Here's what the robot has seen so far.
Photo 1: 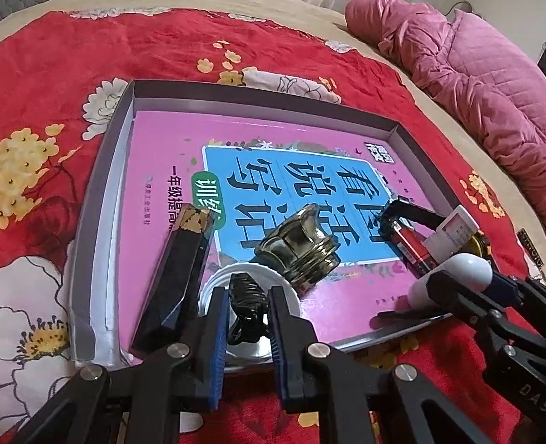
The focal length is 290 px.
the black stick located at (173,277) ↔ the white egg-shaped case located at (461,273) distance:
6 inches
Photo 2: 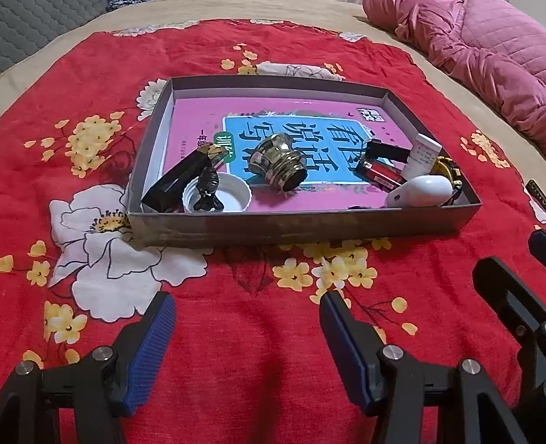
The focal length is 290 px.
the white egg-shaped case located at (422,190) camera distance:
7 inches
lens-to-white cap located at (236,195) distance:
9 inches
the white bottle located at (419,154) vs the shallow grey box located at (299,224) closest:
The shallow grey box
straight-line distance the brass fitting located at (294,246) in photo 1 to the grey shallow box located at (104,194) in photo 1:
4 inches
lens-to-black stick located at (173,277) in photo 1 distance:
5 inches
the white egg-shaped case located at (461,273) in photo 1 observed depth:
6 inches
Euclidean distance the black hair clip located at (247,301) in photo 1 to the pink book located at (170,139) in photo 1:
6 inches
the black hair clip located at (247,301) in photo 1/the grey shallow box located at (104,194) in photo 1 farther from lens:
The grey shallow box
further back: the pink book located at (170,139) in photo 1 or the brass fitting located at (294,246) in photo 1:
The pink book
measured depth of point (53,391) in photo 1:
3 inches
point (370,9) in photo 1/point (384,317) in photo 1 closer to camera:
Point (384,317) in photo 1
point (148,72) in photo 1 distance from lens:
10 inches
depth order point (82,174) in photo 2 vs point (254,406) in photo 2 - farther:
Point (82,174) in photo 2
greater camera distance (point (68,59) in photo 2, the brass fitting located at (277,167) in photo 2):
Point (68,59) in photo 2
